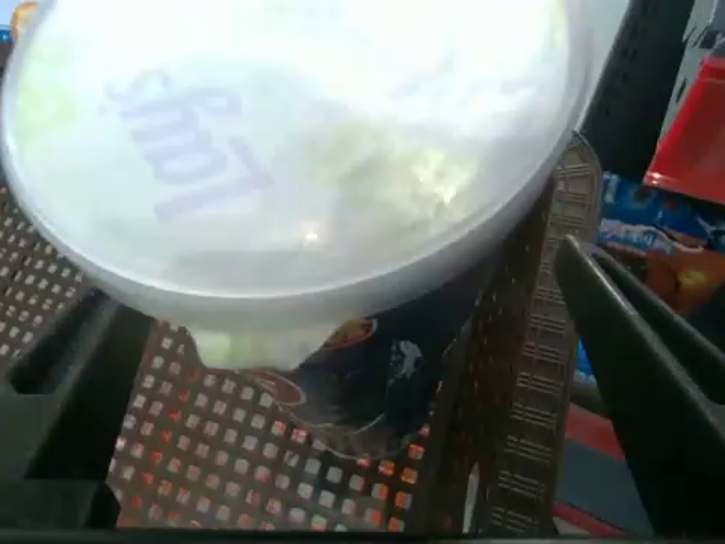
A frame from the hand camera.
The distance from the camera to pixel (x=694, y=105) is 7 inches.
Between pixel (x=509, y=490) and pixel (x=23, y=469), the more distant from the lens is pixel (x=509, y=490).
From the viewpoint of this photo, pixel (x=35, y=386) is 3 inches away.
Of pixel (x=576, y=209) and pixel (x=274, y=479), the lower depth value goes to pixel (x=576, y=209).
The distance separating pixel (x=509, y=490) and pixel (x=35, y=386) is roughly 6 inches.
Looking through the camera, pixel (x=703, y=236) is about 19 inches away.
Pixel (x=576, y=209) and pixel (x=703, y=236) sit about 15 inches from each other.
